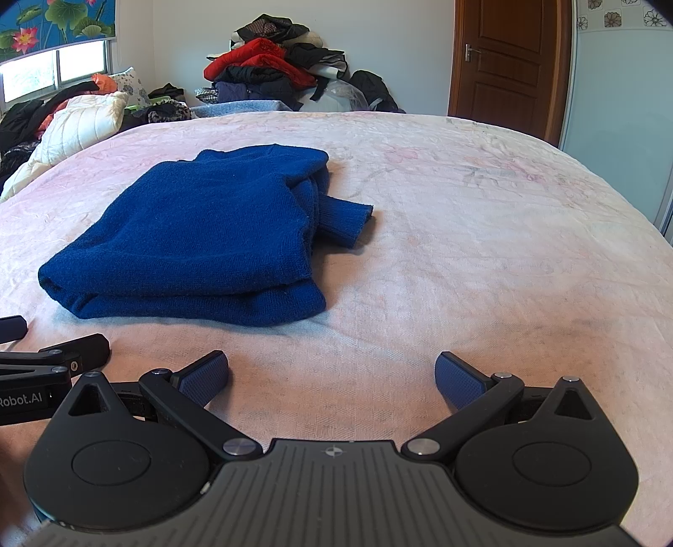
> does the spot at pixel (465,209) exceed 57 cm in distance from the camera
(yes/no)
No.
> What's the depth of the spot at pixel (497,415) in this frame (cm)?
~6.8 cm.
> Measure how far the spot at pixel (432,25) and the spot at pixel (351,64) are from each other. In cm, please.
~69.4 cm.
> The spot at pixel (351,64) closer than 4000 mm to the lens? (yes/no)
Yes.
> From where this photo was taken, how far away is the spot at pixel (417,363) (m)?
~0.145 m.
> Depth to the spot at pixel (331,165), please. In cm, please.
~36.1 cm.
